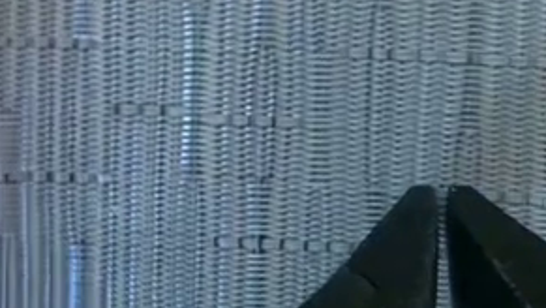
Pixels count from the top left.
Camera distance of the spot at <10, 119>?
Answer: 11.5 cm
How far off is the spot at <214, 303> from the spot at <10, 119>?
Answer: 4.8 cm
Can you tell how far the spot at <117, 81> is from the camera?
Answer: 11.0 cm
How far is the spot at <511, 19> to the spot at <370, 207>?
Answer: 4.0 cm
